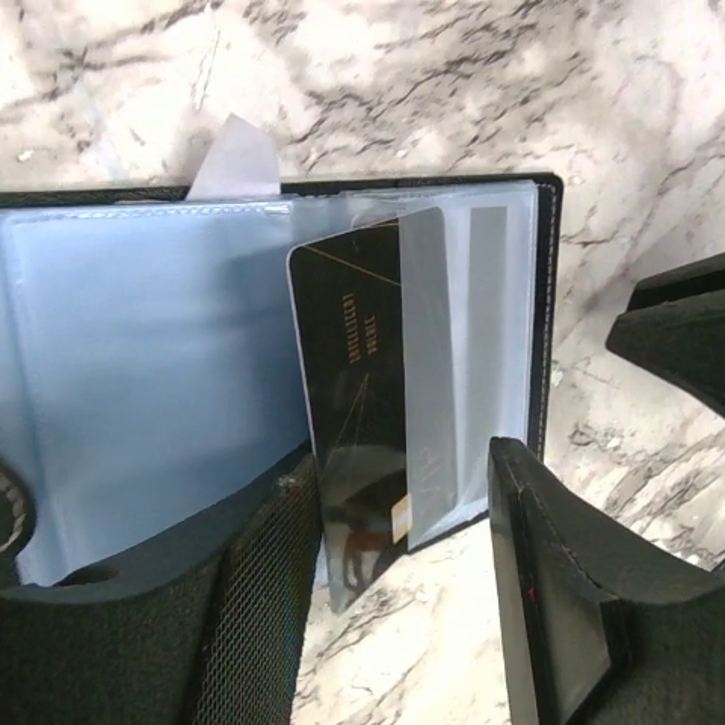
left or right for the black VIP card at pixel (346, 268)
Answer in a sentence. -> From the hand's current position, the black VIP card is to the left.
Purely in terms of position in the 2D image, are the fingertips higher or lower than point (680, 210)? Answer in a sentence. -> In the 2D image, the fingertips appear lower than point (680, 210).
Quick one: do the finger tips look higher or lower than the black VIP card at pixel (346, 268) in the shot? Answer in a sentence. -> In the shot, the finger tips appear lower than the black VIP card at pixel (346, 268).
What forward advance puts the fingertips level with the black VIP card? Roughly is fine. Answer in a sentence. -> Ignoring sideways offset, the black VIP card is ahead of the fingertips along the gripper's pointing direction by 0.02 metres.
